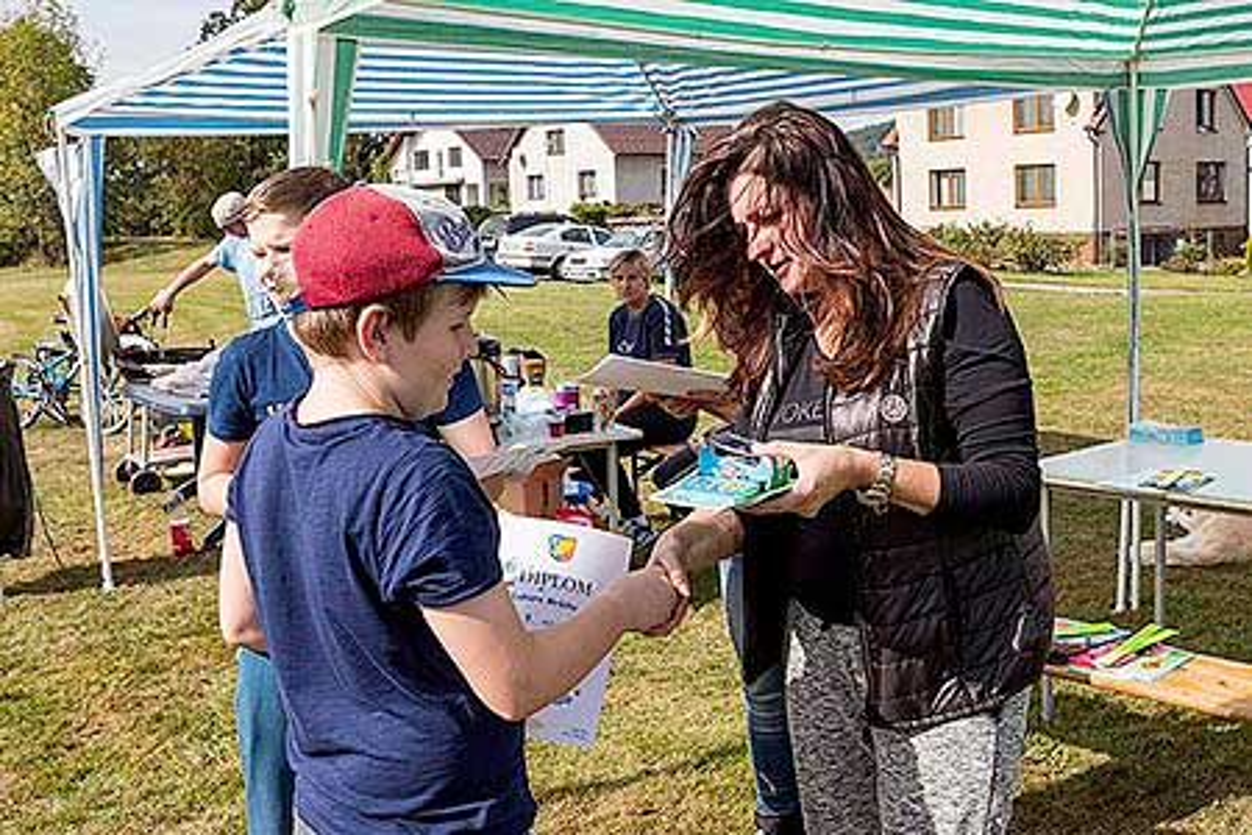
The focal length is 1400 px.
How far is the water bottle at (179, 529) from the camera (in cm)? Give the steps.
Endpoints: (173, 503), (185, 556)
Actual size ≈ 26.4 cm
Size in pixels = √((185 - 173)² + (556 - 503)²) = 54 px
Distance from the camera = focal length · actual size / size in pixels = 1400 · 26.4 / 54 = 684.4 cm
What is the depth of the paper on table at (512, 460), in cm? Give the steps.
Endpoints: (469, 468), (557, 454)
Actual size ≈ 17.1 cm
Size in pixels = √((557 - 469)² + (468 - 454)²) = 89 px
Distance from the camera = focal length · actual size / size in pixels = 1400 · 17.1 / 89 = 269.0 cm
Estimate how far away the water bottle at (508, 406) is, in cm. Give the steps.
Endpoints: (510, 377), (503, 443)
Actual size ≈ 28.9 cm
Size in pixels = √((510 - 503)² + (443 - 377)²) = 66 px
Distance from the camera = focal length · actual size / size in pixels = 1400 · 28.9 / 66 = 613.0 cm
